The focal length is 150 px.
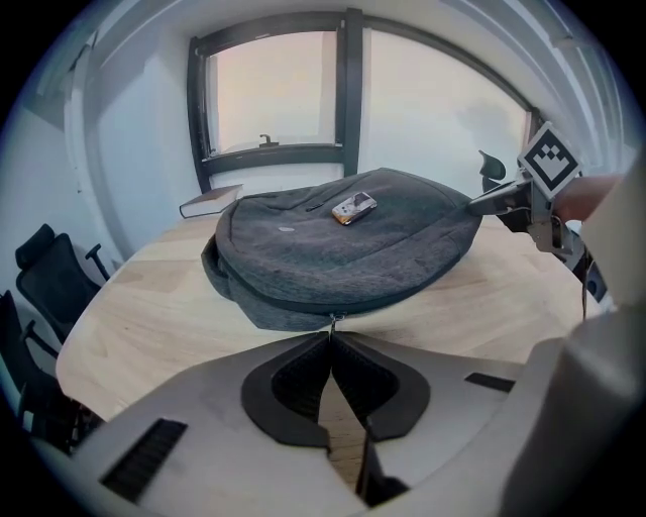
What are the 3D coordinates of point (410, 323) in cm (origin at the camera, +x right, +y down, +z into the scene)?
(8.1, 6.2, 12.8)

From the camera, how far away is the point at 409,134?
65.4cm

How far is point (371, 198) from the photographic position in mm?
245

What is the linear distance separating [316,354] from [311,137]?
0.957 metres

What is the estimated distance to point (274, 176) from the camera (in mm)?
795

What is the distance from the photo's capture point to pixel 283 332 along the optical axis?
134 millimetres

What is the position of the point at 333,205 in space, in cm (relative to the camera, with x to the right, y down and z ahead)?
(1.5, -9.7, 26.9)

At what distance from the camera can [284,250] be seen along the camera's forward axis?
19.1 centimetres

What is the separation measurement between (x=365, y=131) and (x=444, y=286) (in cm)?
87.9

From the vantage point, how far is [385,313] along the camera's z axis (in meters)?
0.139

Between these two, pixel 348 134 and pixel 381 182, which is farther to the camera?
pixel 348 134

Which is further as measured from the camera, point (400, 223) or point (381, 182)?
point (381, 182)

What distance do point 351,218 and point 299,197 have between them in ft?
0.464

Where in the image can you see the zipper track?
[263,298]

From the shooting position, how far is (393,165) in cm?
76.4

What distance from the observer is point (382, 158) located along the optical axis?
745 millimetres

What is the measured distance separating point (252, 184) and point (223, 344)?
37.13 inches

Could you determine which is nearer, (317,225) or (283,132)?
(317,225)
